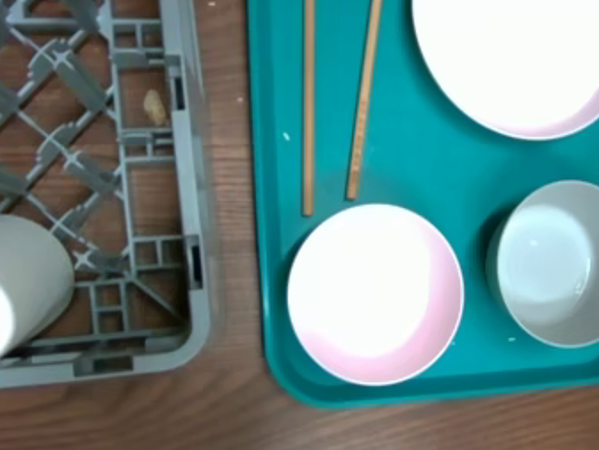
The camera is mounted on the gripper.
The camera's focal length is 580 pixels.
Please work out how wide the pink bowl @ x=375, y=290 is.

11.9 cm

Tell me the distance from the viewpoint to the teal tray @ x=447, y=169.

44.0 cm

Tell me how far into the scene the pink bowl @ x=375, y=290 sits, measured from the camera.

41.2 cm

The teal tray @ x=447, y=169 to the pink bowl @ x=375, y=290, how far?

11.0 cm

